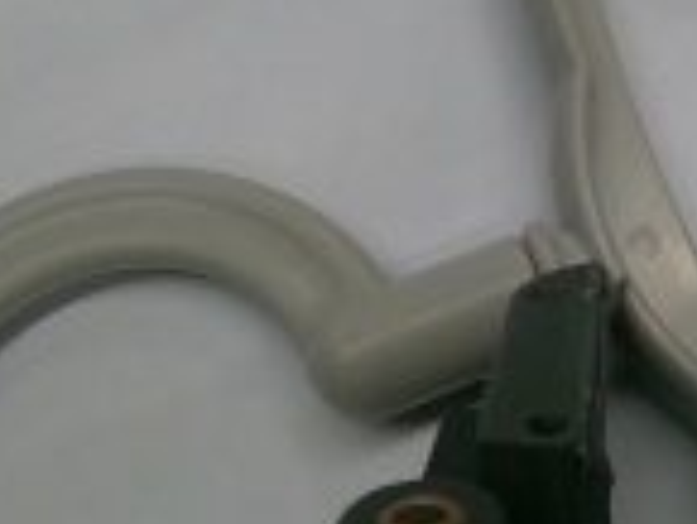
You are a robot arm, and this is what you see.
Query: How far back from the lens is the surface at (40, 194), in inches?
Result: 5.1 in or so.
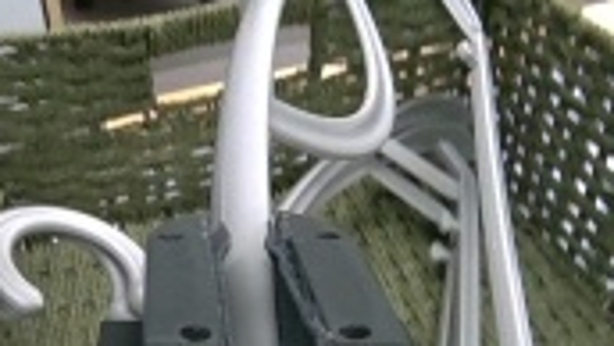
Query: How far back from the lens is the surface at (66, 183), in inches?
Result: 14.8 in or so.
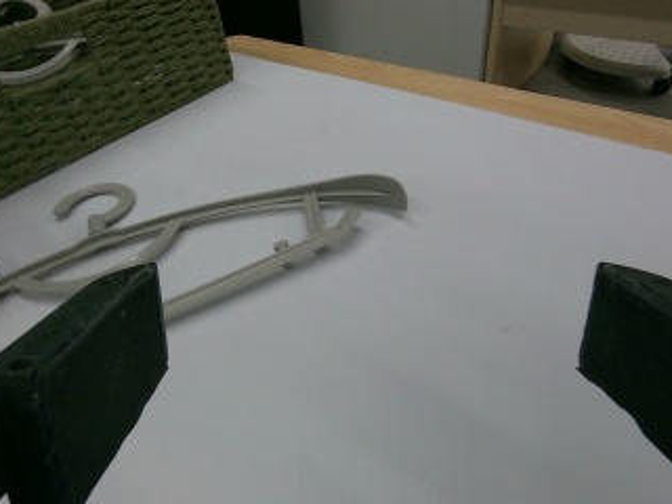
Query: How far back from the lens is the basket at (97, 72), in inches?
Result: 16.6 in or so.
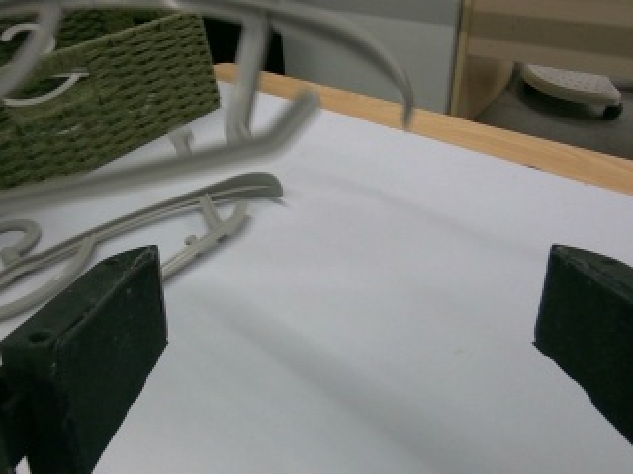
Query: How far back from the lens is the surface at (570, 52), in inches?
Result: 48.7 in or so.
